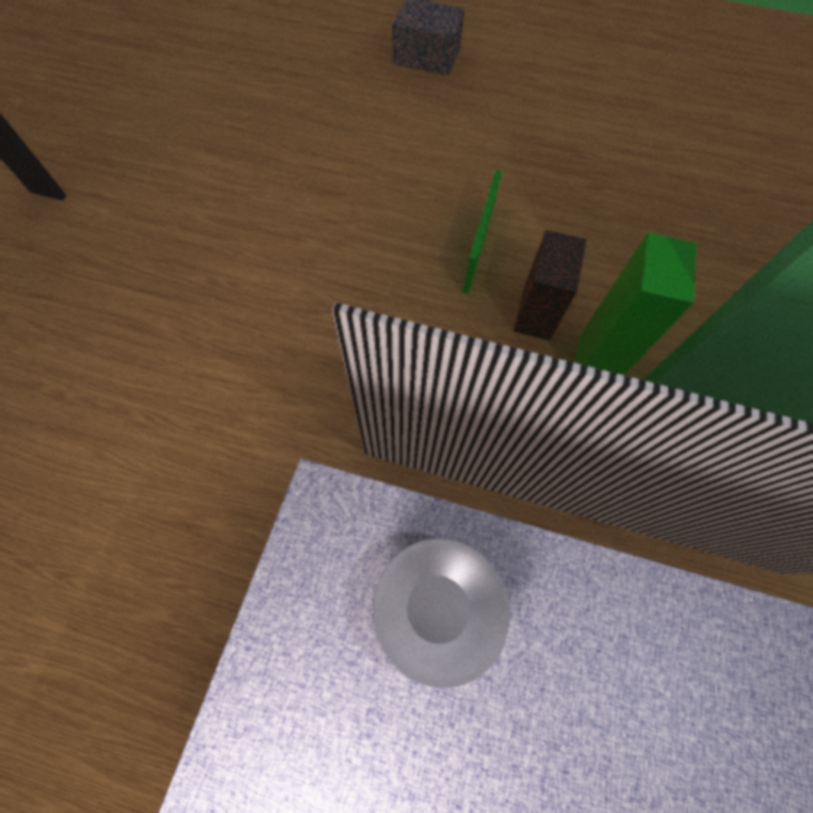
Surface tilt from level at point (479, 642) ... 47 deg
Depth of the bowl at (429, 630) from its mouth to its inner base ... 2.7in
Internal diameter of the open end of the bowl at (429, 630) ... 9.7in
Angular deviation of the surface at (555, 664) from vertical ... 90 deg
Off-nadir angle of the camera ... 24 deg
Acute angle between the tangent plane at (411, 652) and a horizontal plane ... 46 deg
